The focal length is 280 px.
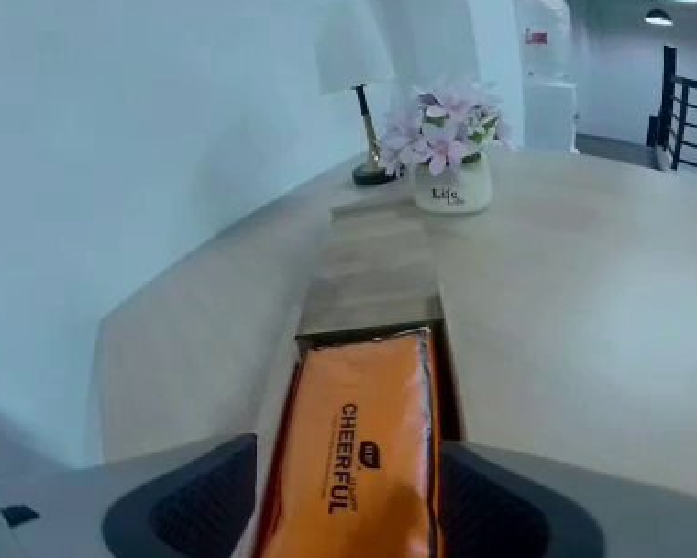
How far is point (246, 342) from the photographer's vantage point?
0.318 m

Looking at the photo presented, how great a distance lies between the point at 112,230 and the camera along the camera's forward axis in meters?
0.506

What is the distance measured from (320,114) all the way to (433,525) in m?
0.904

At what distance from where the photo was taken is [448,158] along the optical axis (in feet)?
1.050

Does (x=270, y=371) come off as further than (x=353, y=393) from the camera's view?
Yes

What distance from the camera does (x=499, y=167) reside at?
0.523m

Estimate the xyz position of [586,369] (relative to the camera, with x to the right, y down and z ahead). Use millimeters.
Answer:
(197, 71, 178)

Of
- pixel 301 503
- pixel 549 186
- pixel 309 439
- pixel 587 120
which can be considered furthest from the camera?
pixel 587 120

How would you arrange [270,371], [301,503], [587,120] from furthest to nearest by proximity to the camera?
[587,120] > [270,371] > [301,503]

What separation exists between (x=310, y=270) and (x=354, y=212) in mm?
110

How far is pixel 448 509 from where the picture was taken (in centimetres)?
6.8

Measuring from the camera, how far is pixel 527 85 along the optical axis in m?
1.150

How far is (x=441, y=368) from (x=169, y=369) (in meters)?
0.341

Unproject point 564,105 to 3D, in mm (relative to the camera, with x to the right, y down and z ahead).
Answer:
(1090, -924, 1102)

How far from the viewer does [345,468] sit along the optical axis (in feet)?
0.360

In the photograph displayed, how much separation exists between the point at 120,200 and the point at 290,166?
44.0 centimetres

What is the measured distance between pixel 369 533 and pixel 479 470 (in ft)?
0.210

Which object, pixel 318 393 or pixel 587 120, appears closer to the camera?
pixel 318 393

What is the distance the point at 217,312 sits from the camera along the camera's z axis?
0.386m

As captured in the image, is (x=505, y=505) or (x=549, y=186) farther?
(x=549, y=186)

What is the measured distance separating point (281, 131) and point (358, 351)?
0.724 metres

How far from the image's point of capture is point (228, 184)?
2.161 ft

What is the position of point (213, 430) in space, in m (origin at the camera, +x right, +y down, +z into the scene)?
(-0.133, 0.145, 0.231)
